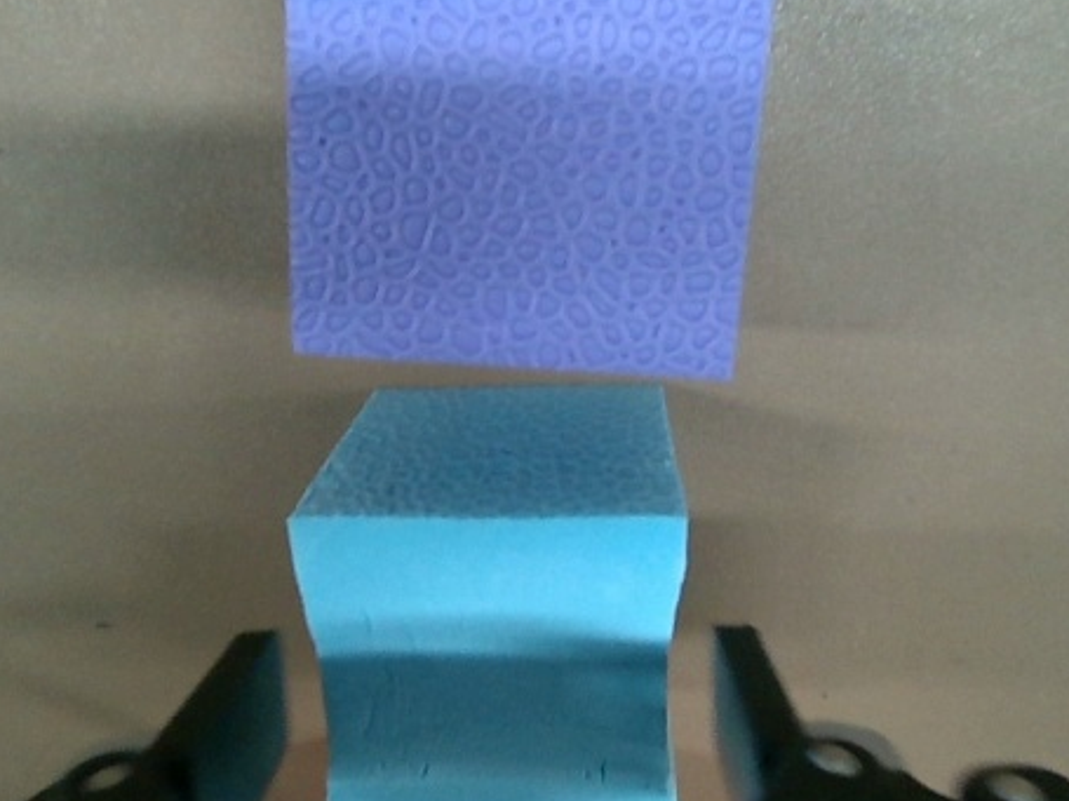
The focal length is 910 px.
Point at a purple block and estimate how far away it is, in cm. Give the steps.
Pixel: (525, 73)
Edge pixels: (289, 119), (756, 142)
Span in pixels = √((756 - 289)² + (142 - 119)²) = 468 px
Real span ≈ 5.7 cm
Depth = focal length × real span / span in pixels = 910 × 5.7 / 468 = 11.1 cm
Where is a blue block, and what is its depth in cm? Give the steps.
Pixel: (489, 536)
Edge pixels: (308, 620), (673, 620)
Span in pixels = 673 - 308 = 365 px
Real span ≈ 5.2 cm
Depth = focal length × real span / span in pixels = 910 × 5.2 / 365 = 13.0 cm
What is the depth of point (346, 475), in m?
0.137
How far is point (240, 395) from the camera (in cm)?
18.5
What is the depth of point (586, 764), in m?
0.134
